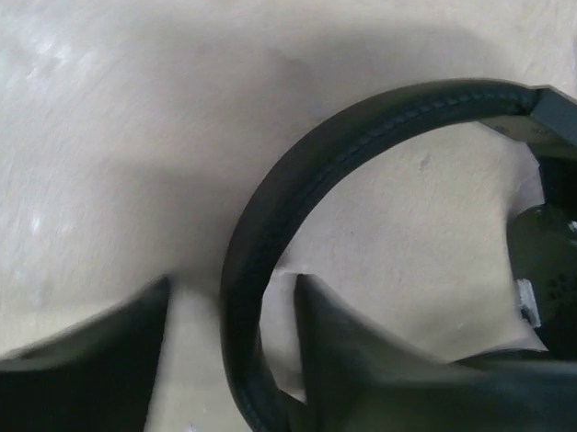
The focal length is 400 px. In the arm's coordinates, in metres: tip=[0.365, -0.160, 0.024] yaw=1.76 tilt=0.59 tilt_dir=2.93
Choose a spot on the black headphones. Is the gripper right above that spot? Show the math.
Black headphones: pixel (575, 238)
Where the gripper would land: (240, 281)
Gap right in the image ≈ 0.119 m
Gap up in the image ≈ 0.018 m
Image right, in the arm's axes = (cos(yaw), sin(yaw)) = (cos(1.76), sin(1.76)) = (-0.188, 0.982)
Image up, in the arm's axes = (-sin(yaw), cos(yaw)) = (-0.982, -0.188)
Move = gap right × image right + gap up × image up = 0.119 × (-0.188, 0.982) + 0.018 × (-0.982, -0.188) = (-0.040, 0.113) m
New position = tip + move = (0.365, -0.160) + (-0.040, 0.113) = (0.325, -0.047) m
Distance to move = √((-0.040)² + 0.113²) = 0.120 m
Lined up (within 0.02 m)? 0.120 ≥ 0.02, so no
